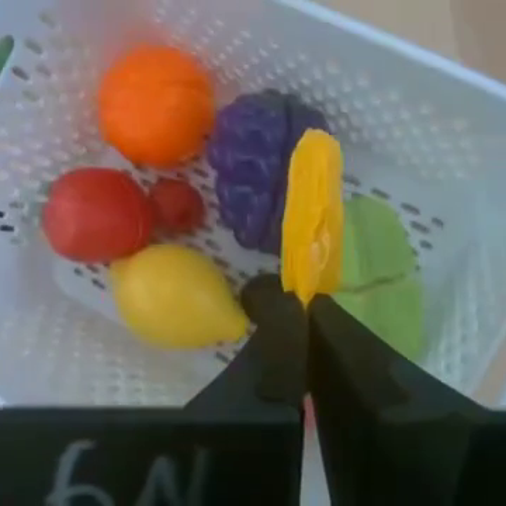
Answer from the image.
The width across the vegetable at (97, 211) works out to 45 millimetres.
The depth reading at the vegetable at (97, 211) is 186 millimetres.
